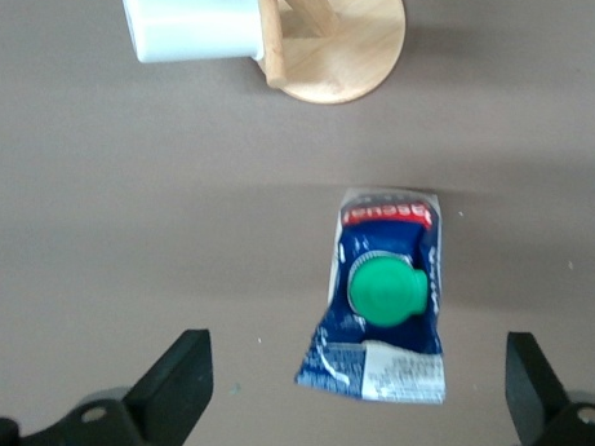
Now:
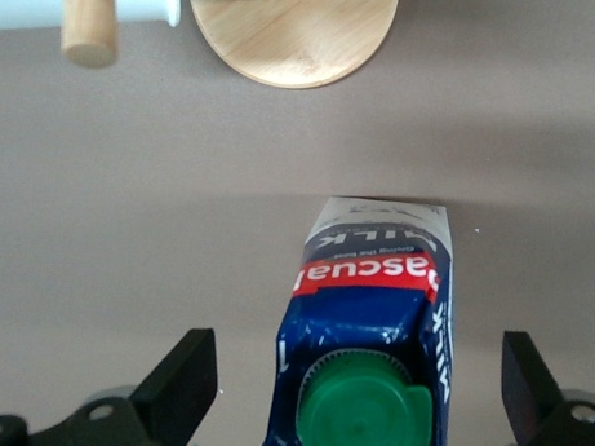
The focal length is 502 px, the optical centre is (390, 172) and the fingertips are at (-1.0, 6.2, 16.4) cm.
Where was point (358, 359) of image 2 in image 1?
[383, 256]
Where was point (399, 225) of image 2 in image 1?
[404, 197]
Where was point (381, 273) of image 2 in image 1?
[397, 214]
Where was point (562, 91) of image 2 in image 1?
[524, 109]
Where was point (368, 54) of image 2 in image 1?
[380, 80]
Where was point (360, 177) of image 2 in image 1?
[372, 172]
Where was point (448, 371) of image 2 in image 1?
[437, 297]
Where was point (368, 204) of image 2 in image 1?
[380, 189]
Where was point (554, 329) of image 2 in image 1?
[517, 289]
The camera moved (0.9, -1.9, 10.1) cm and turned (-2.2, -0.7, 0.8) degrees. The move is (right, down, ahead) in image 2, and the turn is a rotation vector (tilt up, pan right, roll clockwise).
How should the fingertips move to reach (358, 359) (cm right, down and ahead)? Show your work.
Same point in image 1: (383, 256)
Lens distortion: small
Corrected for the turn = (383, 256) rotated by (2.2, 0.7, -0.8) degrees = (390, 236)
Shift in y = 236 - 359 = -123 px
Pixels from centre = 236 - 172 = 64 px
Depth = (focal length · move down - pixels from centre · move ahead) / shift = (502 · (-1.9) - 64 · 10.1) / (-123) = (-953.8 - 646.4) / (-123) = -1600.2 / (-123) = 13.0 cm
Right of the camera = (x - centre x) · depth / focal length = (358 - 390) · 13.0 / 502 = -0.8 cm
Down from the camera = (y - centre y) · depth / focal length = (359 - 172) · 13.0 / 502 = 4.8 cm
From the fingertips = (right, down, depth) - fingertips = (-0.8, 4.8, 13.0) - (-1.0, 6.2, 16.4) = (0.2, -1.4, -3.4) cm
If I closed now, would that point be between the fingertips? maybe
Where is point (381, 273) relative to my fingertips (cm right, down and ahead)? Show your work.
Same point in image 1: (397, 214)
Lens distortion: small
Corrected for the turn = (397, 214) rotated by (2.2, 0.7, -0.8) degrees = (404, 195)
Shift in y = 195 - 273 = -78 px
Pixels from centre = 195 - 172 = 23 px
Depth = (focal length · move down - pixels from centre · move ahead) / shift = (502 · (-1.9) - 23 · 10.1) / (-78) = (-953.8 - 232.3) / (-78) = -1186.1 / (-78) = 15.2 cm
Right of the camera = (x - centre x) · depth / focal length = (381 - 390) · 15.2 / 502 = -0.3 cm
Down from the camera = (y - centre y) · depth / focal length = (273 - 172) · 15.2 / 502 = 3.1 cm
From the fingertips = (right, down, depth) - fingertips = (-0.3, 3.1, 15.2) - (-1.0, 6.2, 16.4) = (0.7, -3.1, -1.2) cm
If I closed now, would that point be between the fingertips? no
